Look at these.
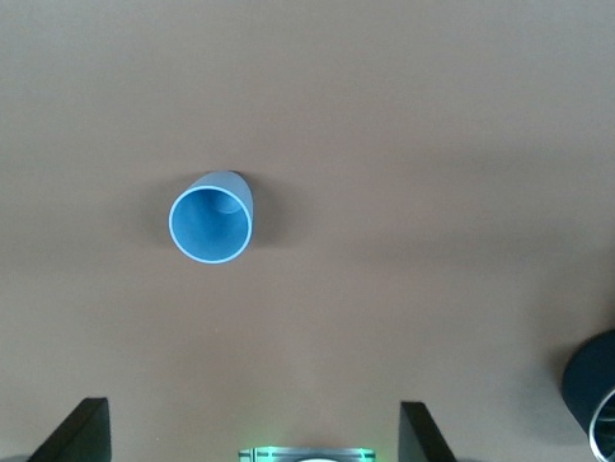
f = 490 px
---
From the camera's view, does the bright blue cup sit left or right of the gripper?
left

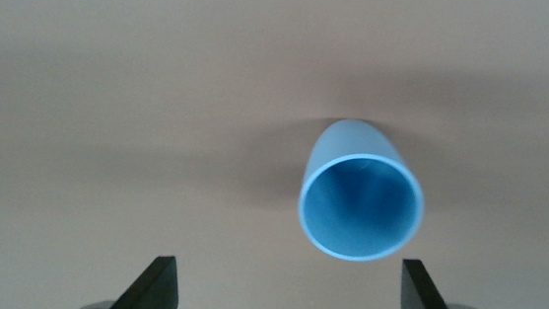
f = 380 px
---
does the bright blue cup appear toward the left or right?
right

